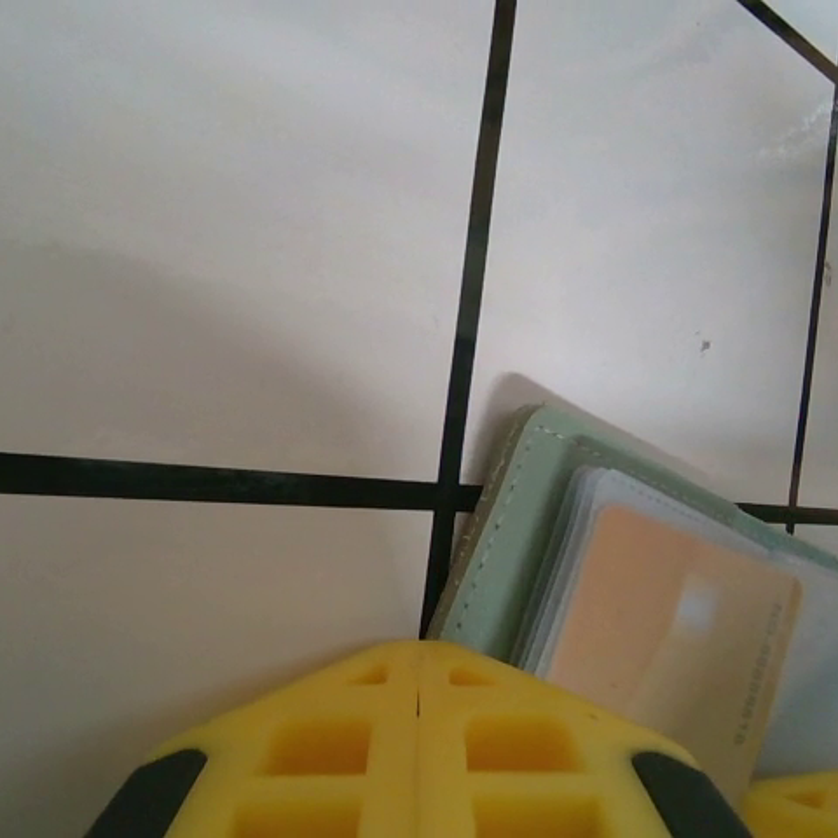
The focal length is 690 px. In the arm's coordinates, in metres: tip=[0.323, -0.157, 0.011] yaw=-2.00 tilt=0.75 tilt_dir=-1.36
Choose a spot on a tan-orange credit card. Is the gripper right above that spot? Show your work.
Tan-orange credit card: at (678, 620)
Where the gripper would land: (408, 668)
Error right in the image ≈ 0.038 m
Error up in the image ≈ 0.003 m
Image right, in the arm's axes = (cos(yaw), sin(yaw)) = (cos(-2.00), sin(-2.00)) = (-0.416, -0.909)
Image up, in the arm's axes = (-sin(yaw), cos(yaw)) = (0.909, -0.416)
Move = error right × image right + error up × image up = 0.038 × (-0.416, -0.909) + 0.003 × (0.909, -0.416) = (-0.013, -0.036) m
Goal = tip + move = (0.323, -0.157) + (-0.013, -0.036) = (0.310, -0.193) m
Length of the move = √((-0.013)² + (-0.036)²) = 0.038 m
Lined up (within 0.02 m)? 0.038 ≥ 0.02, so no
